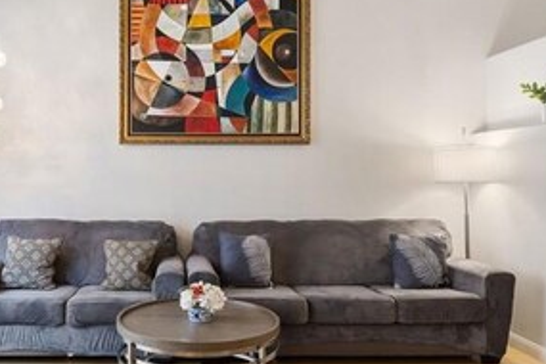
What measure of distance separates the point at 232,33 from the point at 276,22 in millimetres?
380

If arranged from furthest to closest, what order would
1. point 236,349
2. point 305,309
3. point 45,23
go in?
point 45,23
point 305,309
point 236,349

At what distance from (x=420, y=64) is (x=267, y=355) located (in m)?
2.96

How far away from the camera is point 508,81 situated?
186 inches

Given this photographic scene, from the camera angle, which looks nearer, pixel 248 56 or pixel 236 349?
pixel 236 349

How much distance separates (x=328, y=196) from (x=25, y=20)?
115 inches

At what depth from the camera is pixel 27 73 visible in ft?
14.2

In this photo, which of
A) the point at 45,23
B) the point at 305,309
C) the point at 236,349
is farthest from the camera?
the point at 45,23

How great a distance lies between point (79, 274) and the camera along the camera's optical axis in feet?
13.2

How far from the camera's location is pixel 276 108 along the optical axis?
183 inches

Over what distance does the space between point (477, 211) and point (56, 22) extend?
380 cm

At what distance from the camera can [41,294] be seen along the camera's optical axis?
11.7 feet

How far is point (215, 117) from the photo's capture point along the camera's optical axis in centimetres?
454

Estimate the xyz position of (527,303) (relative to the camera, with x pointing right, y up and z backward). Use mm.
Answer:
(1758, -871, -4291)

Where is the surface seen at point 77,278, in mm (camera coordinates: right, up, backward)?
(-1501, -741, -4003)

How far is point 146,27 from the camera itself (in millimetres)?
4449

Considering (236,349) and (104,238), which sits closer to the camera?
(236,349)

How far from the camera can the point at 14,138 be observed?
4283mm

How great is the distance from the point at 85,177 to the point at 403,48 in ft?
9.40

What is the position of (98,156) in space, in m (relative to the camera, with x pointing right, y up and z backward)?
(-1.46, 0.22, -4.41)

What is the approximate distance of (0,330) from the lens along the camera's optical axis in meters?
3.38

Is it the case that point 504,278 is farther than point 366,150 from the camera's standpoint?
No

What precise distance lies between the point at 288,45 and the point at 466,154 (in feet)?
5.31
